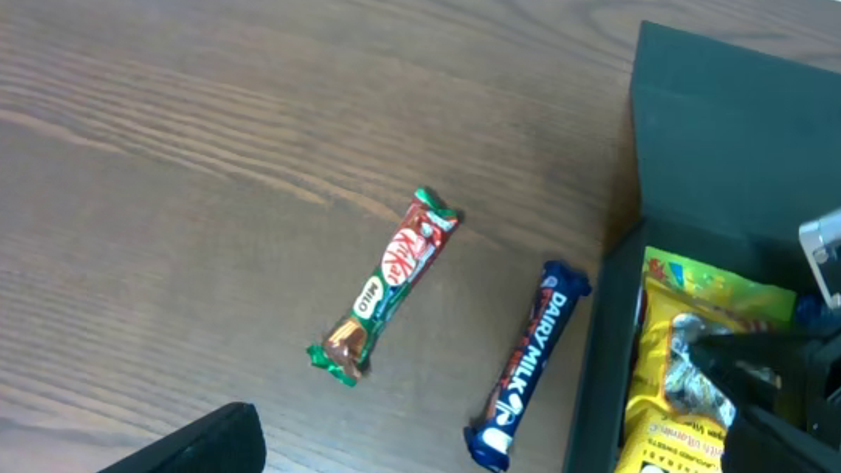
- If the KitKat bar near (384, 284) stays put and the blue Dairy Milk bar near (523, 368) is nudged so they touch, which way is the blue Dairy Milk bar near (523, 368) nudged, right or left, as the camera sees it?
[A] left [B] right
- A
- Suppose a haze effect is added that grows stronger toward the top of the picture; which of the blue Dairy Milk bar near (523, 368) or the KitKat bar near (384, 284) looks hazier?
[A] the blue Dairy Milk bar [B] the KitKat bar
- B
- If a sheet slid horizontally across the camera's lens and covered the KitKat bar near (384, 284) before the blue Dairy Milk bar near (523, 368), which side did it come in from, left or right?
[A] right [B] left
- B
